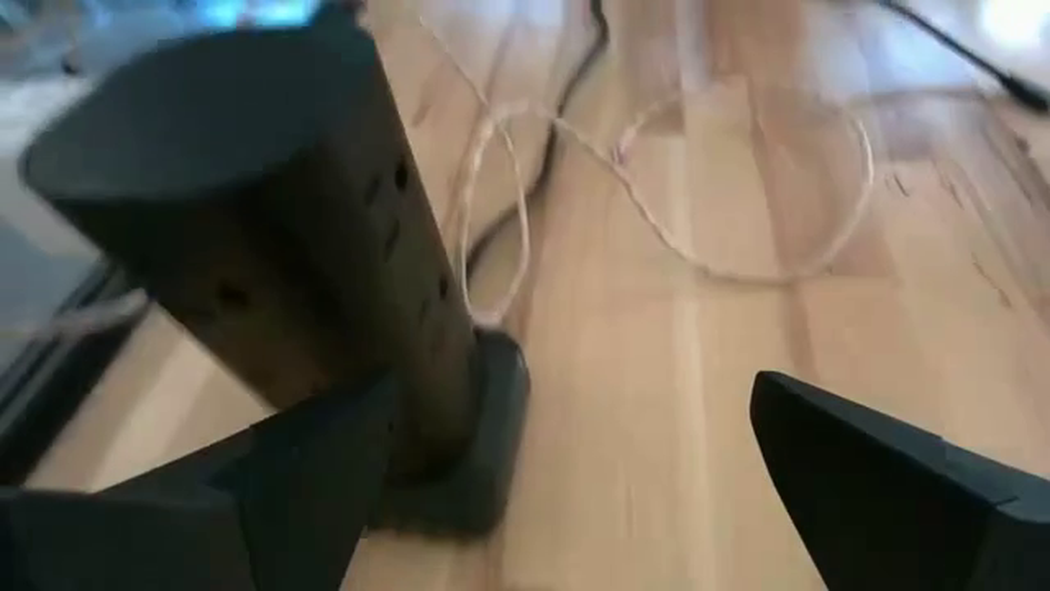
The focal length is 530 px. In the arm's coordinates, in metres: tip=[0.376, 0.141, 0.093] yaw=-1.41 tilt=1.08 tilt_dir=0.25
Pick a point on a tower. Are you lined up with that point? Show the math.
Tower: pixel (296, 247)
Going straight down, the gripper lands at: (607, 548)
Offset right in the picture ≈ -0.046 m
Offset up in the picture ≈ 0.012 m
Picture right, in the arm's axes = (cos(yaw), sin(yaw)) = (cos(-1.41), sin(-1.41)) = (0.160, -0.987)
Picture up, in the arm's axes = (-sin(yaw), cos(yaw)) = (0.987, 0.160)
Move = offset right × picture right + offset up × picture up = -0.046 × (0.160, -0.987) + 0.012 × (0.987, 0.160) = (0.004, 0.047) m
New position = tip + move = (0.376, 0.141) + (0.004, 0.047) = (0.380, 0.188) m
Length of the move = √(0.004² + 0.047²) = 0.047 m
Lined up (within 0.02 m)? 0.047 ≥ 0.02, so no
